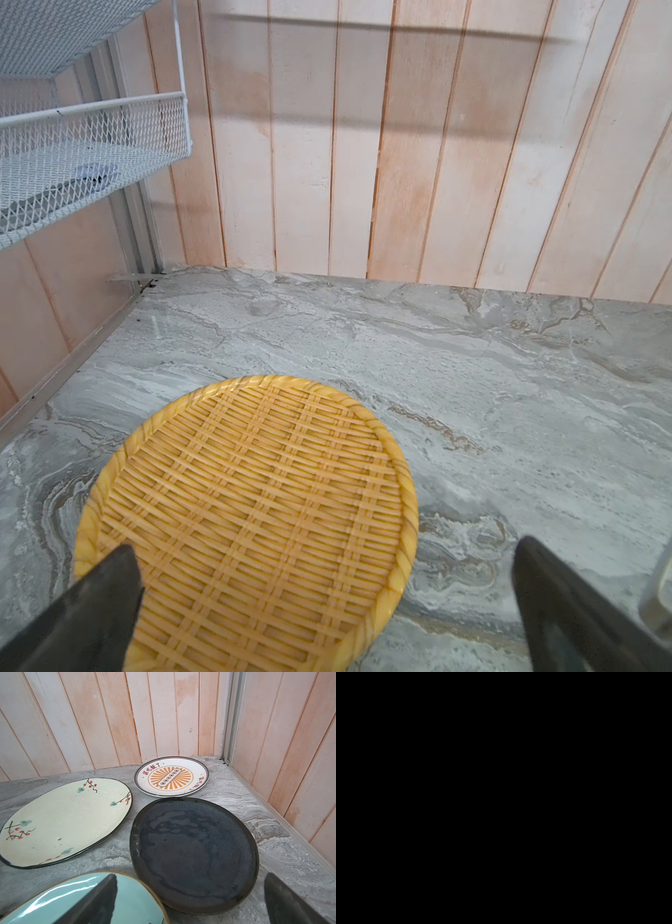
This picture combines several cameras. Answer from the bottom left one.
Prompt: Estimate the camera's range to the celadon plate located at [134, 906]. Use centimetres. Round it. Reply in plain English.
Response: The celadon plate located at [134, 906] lies at roughly 16 centimetres from the camera.

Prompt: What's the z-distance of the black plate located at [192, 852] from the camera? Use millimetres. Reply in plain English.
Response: From the viewpoint of this photo, the black plate located at [192, 852] is 221 millimetres away.

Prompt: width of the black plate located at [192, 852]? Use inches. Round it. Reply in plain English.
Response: The true width of the black plate located at [192, 852] is 7 inches.

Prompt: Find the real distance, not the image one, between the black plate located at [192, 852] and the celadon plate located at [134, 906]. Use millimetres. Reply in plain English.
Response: A straight line from the black plate located at [192, 852] to the celadon plate located at [134, 906] would be 93 millimetres long.

